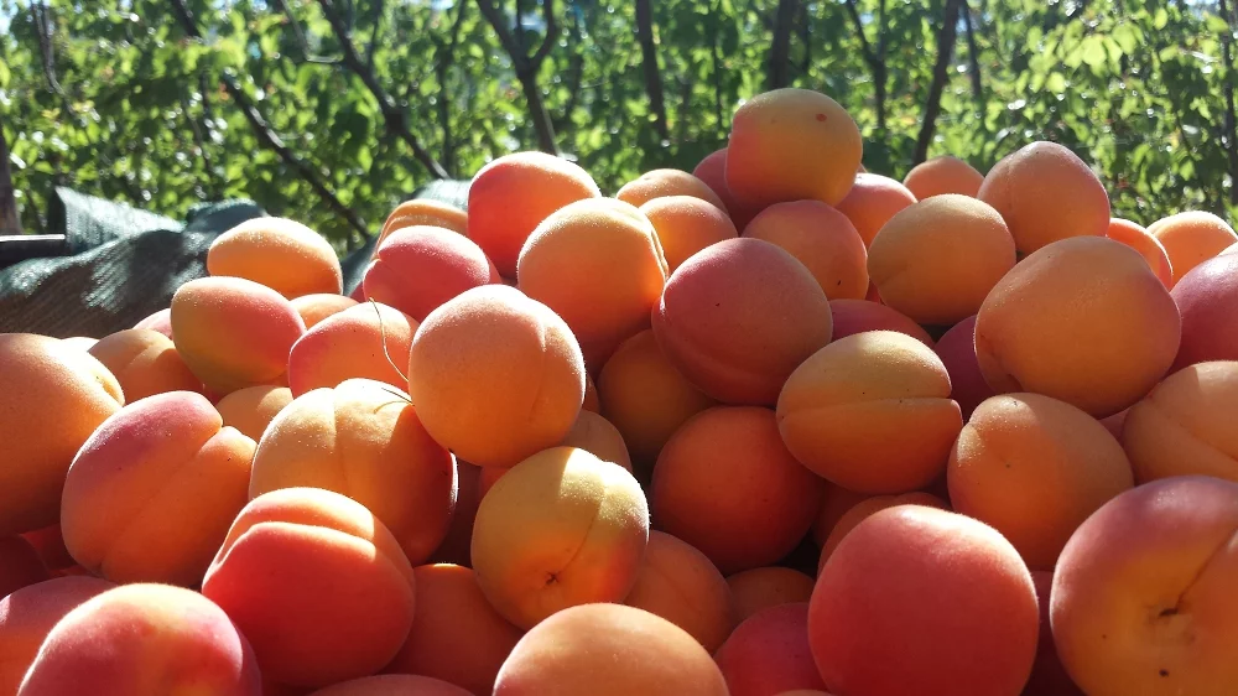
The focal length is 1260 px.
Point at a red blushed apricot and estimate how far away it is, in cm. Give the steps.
Location: (144, 648)
Edges: (40, 650), (250, 648)
Size in the image = √((250 - 40)² + (650 - 648)²) = 210 px
Real size ≈ 4.4 cm
Distance = focal length · real size / size in the image = 1260 · 4.4 / 210 = 26.4 cm
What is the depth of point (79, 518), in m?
0.345
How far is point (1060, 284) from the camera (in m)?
0.351
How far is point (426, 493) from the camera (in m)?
0.343
